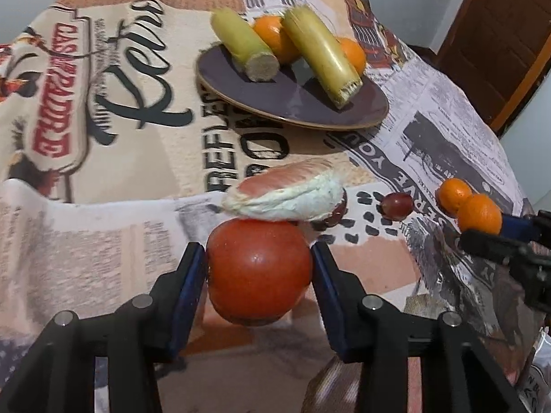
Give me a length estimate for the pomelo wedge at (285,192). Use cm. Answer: 4.9
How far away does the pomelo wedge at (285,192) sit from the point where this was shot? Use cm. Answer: 11.3
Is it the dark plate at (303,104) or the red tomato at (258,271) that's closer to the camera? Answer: red tomato
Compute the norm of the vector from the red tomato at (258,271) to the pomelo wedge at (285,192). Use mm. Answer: 34
